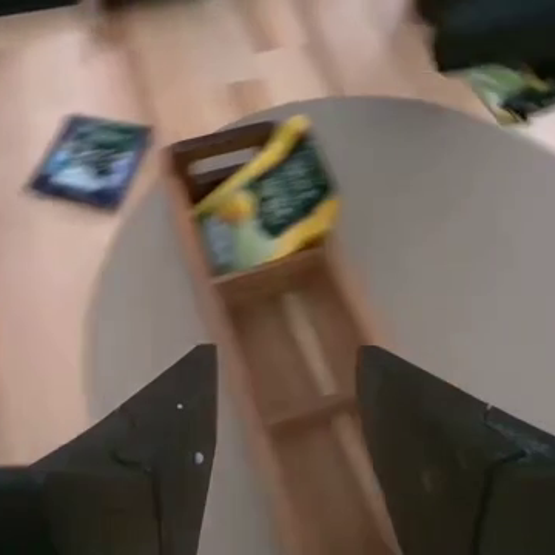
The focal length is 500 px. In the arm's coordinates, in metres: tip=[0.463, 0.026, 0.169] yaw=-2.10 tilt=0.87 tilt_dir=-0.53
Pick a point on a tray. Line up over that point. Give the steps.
Tray: at (273, 330)
Where the gripper would land: (269, 462)
Offset right in the picture ≈ 0.005 m
Offset up in the picture ≈ 0.081 m
Picture right, in the arm's axes = (cos(yaw), sin(yaw)) = (cos(-2.10), sin(-2.10)) = (-0.505, -0.863)
Picture up, in the arm's axes = (-sin(yaw), cos(yaw)) = (0.863, -0.505)
Move = offset right × picture right + offset up × picture up = 0.005 × (-0.505, -0.863) + 0.081 × (0.863, -0.505) = (0.067, -0.045) m
Target = tip + move = (0.463, 0.026) + (0.067, -0.045) = (0.530, -0.019) m
Distance to move = √(0.067² + (-0.045)²) = 0.081 m
Lined up before the move (within 0.02 m)? 0.081 ≥ 0.02, so no
